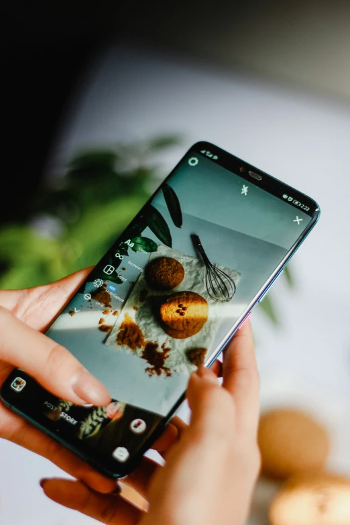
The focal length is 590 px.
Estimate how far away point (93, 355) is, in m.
0.53
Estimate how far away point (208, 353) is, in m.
0.53
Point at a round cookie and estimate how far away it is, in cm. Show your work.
Location: (291, 443)
Edges: (258, 435), (328, 452)
Size in the image = sqrt((328 - 258)^2 + (452 - 435)^2) = 72 px
True size: about 6.5 cm
Depth = focal length * true size / size in the image = 590 * 6.5 / 72 = 53.3 cm
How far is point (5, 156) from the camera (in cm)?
70.9
